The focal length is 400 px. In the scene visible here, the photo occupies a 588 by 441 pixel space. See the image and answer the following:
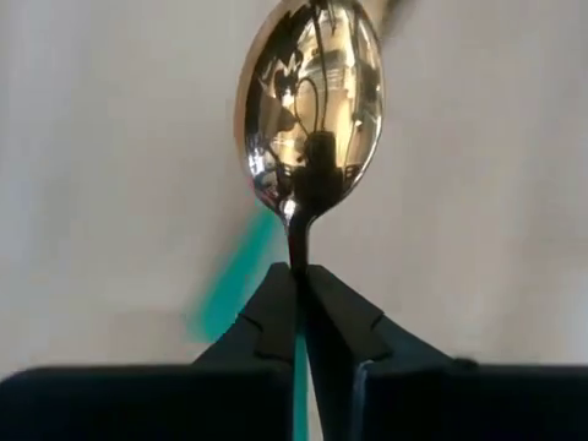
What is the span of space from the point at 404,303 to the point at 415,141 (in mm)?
75

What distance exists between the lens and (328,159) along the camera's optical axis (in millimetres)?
98

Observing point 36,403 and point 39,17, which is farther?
point 39,17

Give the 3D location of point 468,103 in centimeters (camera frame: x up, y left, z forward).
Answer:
(5.3, -7.9, 18.7)

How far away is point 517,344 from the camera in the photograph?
208 millimetres

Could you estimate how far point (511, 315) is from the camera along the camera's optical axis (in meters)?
0.205

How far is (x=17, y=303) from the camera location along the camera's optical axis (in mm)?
154

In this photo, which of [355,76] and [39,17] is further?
[39,17]

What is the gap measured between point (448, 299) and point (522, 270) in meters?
0.041

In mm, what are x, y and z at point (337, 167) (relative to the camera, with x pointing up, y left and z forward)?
(13, -10, 99)

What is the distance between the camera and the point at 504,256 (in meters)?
0.200

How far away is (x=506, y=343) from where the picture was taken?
0.677 feet

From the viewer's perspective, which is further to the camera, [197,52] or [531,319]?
[531,319]

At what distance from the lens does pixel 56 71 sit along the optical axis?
0.486 ft

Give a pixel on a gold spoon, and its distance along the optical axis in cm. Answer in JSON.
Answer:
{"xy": [315, 110], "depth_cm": 9.7}

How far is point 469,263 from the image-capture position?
0.197 meters

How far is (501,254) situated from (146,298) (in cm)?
16.7

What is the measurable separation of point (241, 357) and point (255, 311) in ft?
0.056
